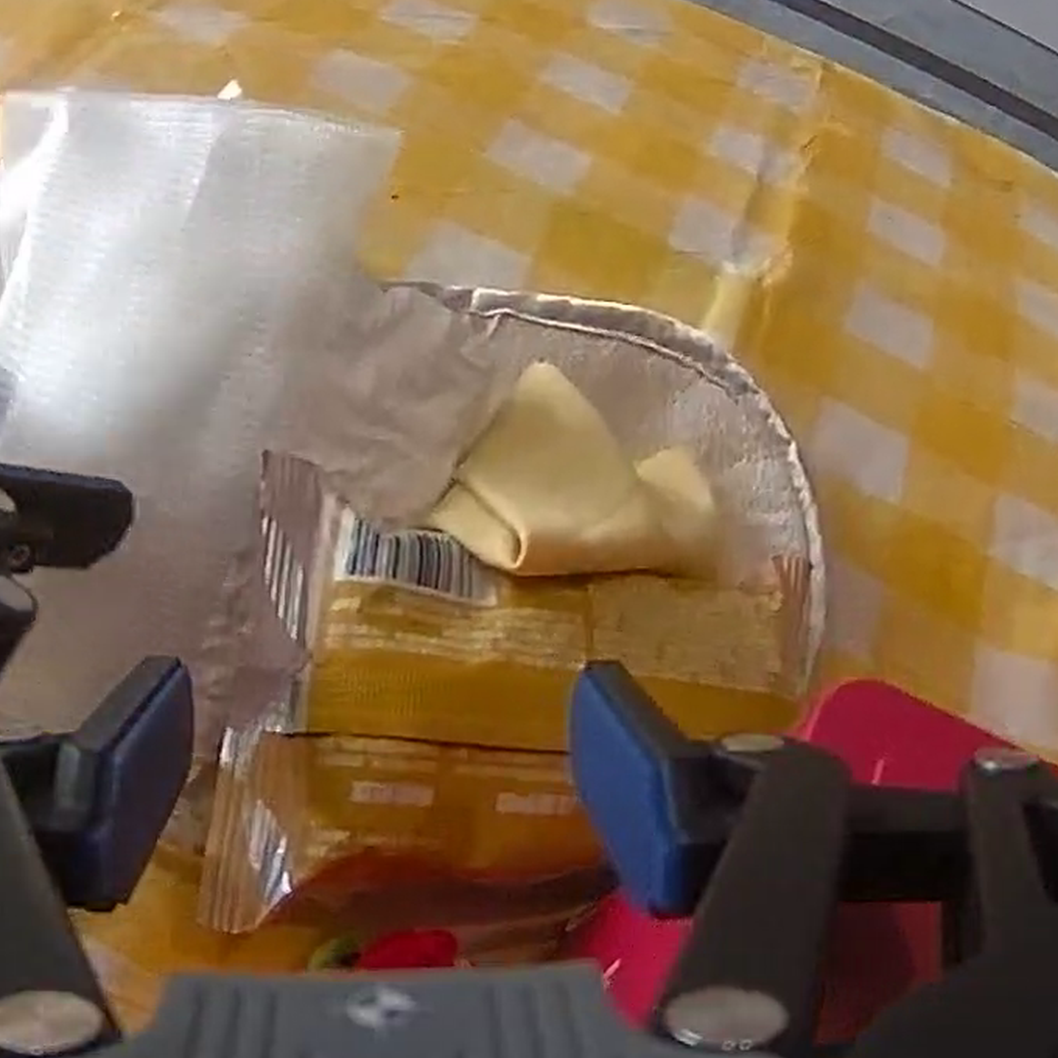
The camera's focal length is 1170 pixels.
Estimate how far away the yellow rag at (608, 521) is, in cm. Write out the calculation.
True span ≈ 5.6 cm
Endpoints: (478, 438), (694, 576)
Span in the image = sqrt((694 - 478)^2 + (576 - 438)^2) = 256 px
Depth = focal length * true span / span in the image = 1170 * 5.6 / 256 = 25.6 cm
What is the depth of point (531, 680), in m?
0.207
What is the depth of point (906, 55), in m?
1.297
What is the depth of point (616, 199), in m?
0.364
